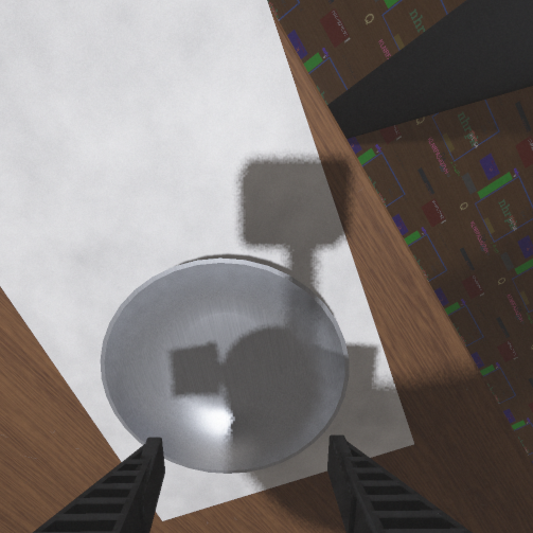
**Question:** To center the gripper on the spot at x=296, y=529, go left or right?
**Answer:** right

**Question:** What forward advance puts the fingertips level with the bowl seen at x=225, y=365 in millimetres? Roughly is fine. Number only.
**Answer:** 149

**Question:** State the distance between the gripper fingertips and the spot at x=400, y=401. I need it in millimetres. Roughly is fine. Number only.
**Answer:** 222

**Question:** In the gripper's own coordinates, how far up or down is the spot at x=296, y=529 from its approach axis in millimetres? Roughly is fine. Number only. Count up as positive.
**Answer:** -244

